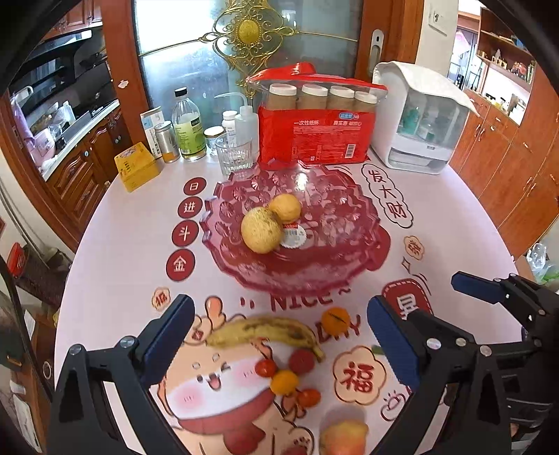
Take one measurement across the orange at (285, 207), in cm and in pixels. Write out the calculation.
True size ≈ 5.3 cm
Endpoints: (276, 195), (296, 221)
Apparent size = sqrt((296 - 276)^2 + (221 - 195)^2) = 33 px
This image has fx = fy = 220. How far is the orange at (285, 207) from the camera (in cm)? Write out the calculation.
Distance from the camera = focal length * true size / apparent size = 220 * 5.3 / 33 = 35.3 cm
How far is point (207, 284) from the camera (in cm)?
31.1
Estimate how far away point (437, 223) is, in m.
0.396
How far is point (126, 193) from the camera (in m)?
0.438
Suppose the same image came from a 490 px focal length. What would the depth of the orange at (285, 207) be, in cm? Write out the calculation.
Distance from the camera = focal length * true size / apparent size = 490 * 5.3 / 33 = 78.7 cm
